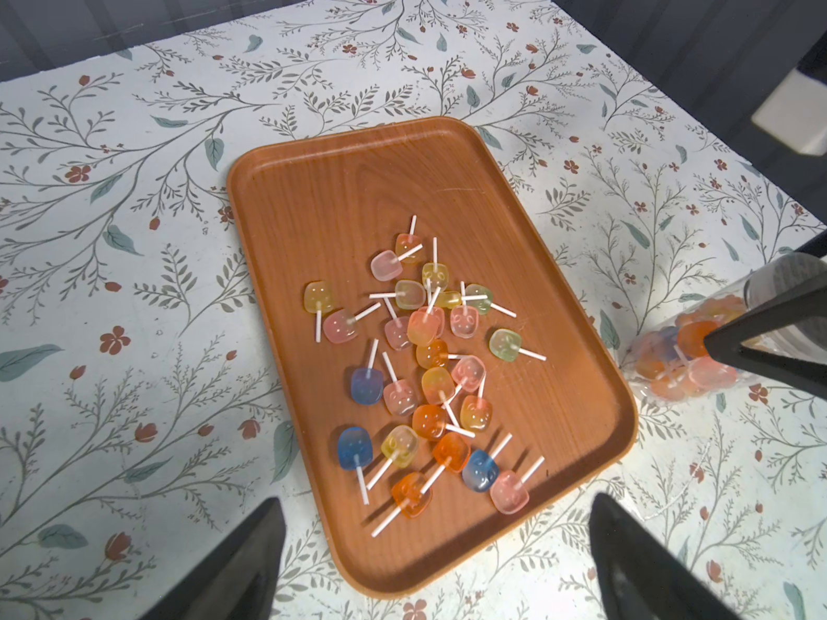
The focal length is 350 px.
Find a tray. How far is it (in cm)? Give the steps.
Location: (325, 197)
Endpoints: (380, 126), (499, 536)
Size in the image = sqrt((499 - 380)^2 + (536 - 126)^2) = 427 px
Real size: about 31.5 cm
Distance = focal length * real size / size in the image = 350 * 31.5 / 427 = 25.8 cm
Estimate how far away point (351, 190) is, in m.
0.294
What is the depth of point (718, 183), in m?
0.394
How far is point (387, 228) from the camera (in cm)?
28.6
